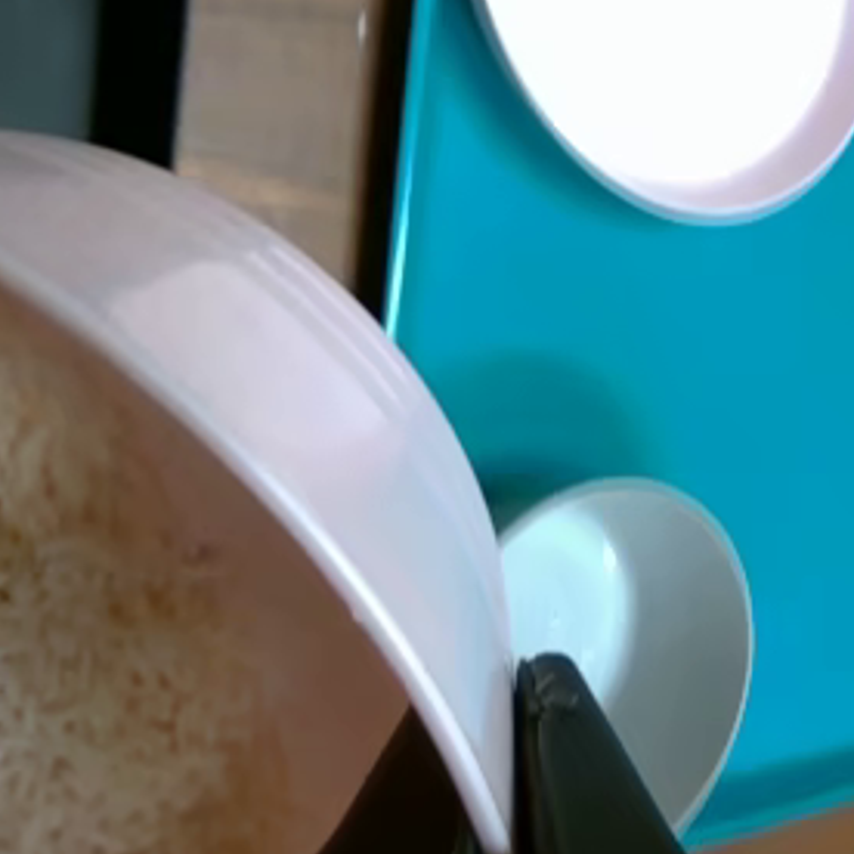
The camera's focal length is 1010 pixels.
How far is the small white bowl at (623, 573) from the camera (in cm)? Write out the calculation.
Actual size: about 9.2 cm
Edge pixels: (542, 504), (738, 723)
Apparent size = sqrt((738 - 542)^2 + (723 - 504)^2) = 294 px
Depth = focal length * actual size / apparent size = 1010 * 9.2 / 294 = 31.6 cm
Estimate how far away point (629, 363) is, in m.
0.342
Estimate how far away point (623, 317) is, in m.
0.339
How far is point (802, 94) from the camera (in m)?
0.371
